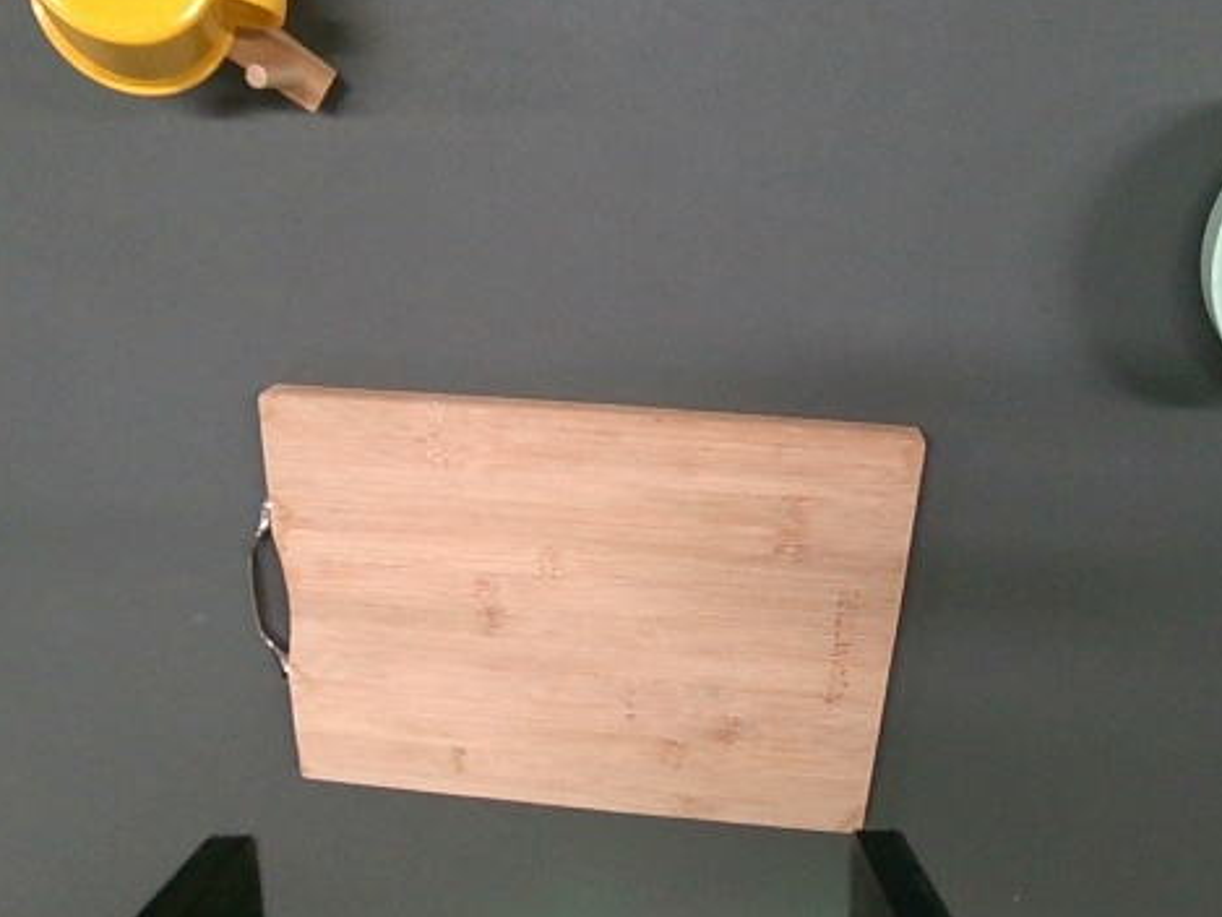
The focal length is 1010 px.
**Question:** What's the camera depth reading for the cutting board near <592, 605>? I need it in centimeters. Number only.
**Answer:** 53.3

**Question:** What's the actual width across the cutting board near <592, 605>? I need it in centimeters. Number only.
**Answer:** 32.7

